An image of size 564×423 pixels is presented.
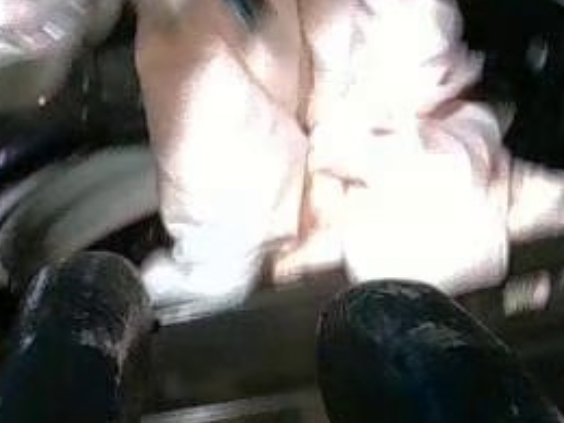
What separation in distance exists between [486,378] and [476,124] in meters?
0.35

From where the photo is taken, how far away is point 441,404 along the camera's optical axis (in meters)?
0.07

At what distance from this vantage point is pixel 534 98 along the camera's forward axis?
1.967 feet

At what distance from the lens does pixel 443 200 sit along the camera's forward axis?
1.285 feet

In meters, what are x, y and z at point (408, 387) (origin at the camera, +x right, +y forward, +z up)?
(0.011, 0.079, -0.016)

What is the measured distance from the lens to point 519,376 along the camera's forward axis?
80 mm

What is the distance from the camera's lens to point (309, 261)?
1.332ft

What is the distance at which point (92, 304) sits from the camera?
87mm

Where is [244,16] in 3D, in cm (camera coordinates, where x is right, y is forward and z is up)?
(-1.7, 37.6, 8.3)

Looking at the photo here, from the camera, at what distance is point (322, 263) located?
1.330 feet

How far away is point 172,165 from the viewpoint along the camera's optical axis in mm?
384

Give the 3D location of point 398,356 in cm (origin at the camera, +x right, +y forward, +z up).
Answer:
(1.1, 8.3, -1.4)

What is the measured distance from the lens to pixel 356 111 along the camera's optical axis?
0.40m
